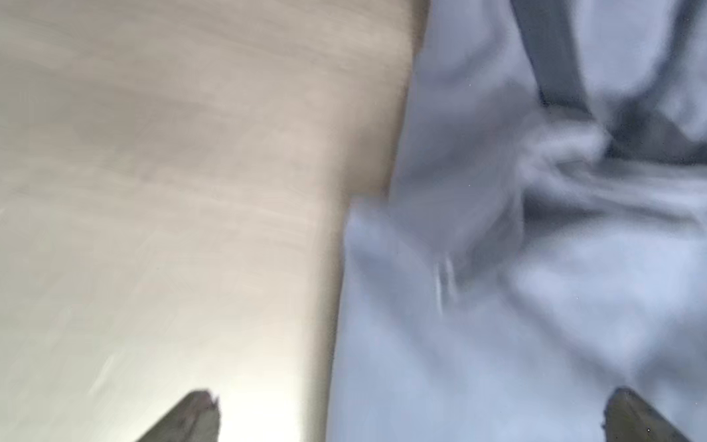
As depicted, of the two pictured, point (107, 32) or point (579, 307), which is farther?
point (579, 307)

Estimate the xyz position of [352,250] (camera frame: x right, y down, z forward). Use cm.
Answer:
(0.0, 0.9, 16.7)

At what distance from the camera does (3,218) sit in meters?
0.137

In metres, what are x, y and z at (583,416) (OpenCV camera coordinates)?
(0.096, 0.075, 0.184)

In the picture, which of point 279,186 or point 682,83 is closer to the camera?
point 279,186

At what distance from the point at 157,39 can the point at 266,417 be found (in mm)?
126

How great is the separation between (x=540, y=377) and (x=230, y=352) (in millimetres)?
119

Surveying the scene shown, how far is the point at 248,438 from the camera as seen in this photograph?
0.173 meters

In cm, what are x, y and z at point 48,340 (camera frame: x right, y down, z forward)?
(-9.0, 3.2, 14.7)

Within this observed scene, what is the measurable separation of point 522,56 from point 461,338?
0.364ft

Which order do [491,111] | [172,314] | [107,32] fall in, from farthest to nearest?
[491,111]
[172,314]
[107,32]

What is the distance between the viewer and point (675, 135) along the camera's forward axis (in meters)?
0.210

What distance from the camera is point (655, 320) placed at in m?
0.193

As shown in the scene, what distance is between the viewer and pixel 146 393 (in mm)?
159

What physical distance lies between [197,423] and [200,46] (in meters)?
0.102

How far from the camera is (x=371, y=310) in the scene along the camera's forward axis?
0.167 meters

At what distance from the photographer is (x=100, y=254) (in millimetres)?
146

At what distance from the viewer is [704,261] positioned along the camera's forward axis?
0.188 meters

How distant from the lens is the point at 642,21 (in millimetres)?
195

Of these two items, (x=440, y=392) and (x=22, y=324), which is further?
(x=440, y=392)

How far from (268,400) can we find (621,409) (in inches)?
4.76

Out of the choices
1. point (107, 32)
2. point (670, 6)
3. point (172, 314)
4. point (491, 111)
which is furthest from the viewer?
point (670, 6)

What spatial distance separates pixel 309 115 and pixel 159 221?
5.8 cm
